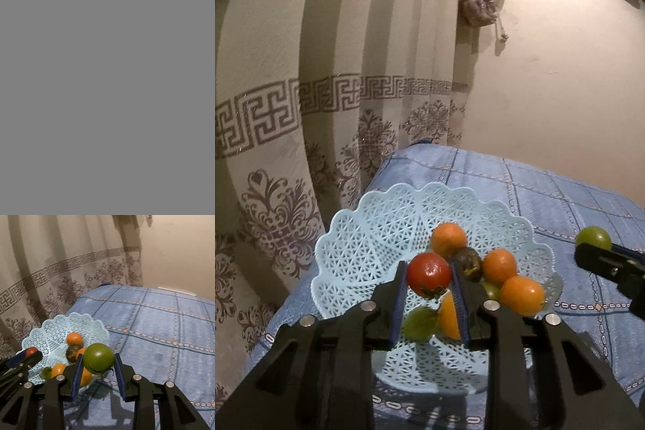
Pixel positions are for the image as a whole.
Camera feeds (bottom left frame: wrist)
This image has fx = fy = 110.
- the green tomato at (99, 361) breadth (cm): 3.3
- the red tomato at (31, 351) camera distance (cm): 15.8
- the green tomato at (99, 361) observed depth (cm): 10.3
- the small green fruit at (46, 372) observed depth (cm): 19.2
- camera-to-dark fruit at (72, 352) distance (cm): 21.1
